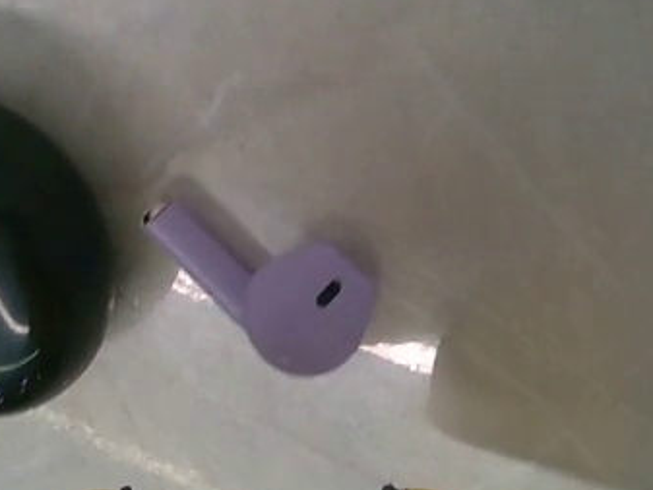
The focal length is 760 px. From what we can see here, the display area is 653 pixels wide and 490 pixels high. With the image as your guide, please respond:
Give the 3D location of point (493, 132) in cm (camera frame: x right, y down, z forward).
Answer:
(1.8, -1.3, 8.7)

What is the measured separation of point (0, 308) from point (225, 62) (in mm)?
44

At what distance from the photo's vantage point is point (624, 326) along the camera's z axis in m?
0.092

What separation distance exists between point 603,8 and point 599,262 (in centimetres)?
2.8

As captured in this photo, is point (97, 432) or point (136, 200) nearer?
point (136, 200)

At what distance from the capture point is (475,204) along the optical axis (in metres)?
0.091

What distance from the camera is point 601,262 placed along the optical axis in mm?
89

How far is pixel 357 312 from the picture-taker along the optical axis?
0.322 ft

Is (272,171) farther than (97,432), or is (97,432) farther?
(97,432)

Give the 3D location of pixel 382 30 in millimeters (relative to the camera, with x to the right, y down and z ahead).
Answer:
(6, -24, 87)

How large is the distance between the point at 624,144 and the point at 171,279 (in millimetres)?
62

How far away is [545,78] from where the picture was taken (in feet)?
0.274

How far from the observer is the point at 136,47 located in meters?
0.097

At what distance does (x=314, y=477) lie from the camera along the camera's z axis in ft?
0.378

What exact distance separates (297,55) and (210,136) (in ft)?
0.054

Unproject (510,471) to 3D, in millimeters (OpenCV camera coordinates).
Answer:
(24, 30, 104)

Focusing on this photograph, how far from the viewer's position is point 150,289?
111mm

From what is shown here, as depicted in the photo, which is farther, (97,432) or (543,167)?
(97,432)

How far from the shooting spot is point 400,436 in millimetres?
107

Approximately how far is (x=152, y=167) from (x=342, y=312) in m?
0.033

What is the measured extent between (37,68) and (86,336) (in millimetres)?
38
